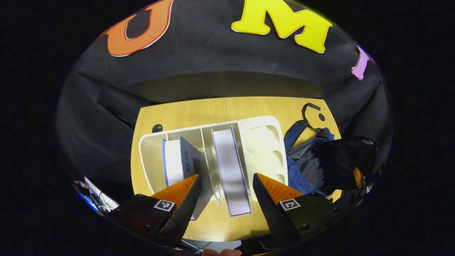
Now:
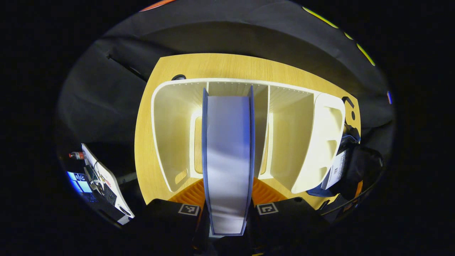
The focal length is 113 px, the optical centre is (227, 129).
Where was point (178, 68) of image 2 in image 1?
[156, 118]
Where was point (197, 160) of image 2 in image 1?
hidden
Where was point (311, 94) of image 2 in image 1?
[236, 124]
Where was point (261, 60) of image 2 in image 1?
[217, 99]
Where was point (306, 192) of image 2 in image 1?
hidden
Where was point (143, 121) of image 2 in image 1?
[136, 162]
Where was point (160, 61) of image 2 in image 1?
[141, 112]
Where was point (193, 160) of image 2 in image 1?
hidden
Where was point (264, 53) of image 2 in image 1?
[217, 93]
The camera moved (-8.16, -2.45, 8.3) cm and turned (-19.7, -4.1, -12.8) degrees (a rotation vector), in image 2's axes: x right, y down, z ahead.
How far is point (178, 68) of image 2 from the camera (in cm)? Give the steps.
Match in image 1: (156, 118)
Lens distortion: too large to triangulate
Estimated depth ≈ 31.5 cm
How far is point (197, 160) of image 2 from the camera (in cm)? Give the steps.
Match in image 1: hidden, so can't triangulate
Estimated depth ≈ 30.0 cm
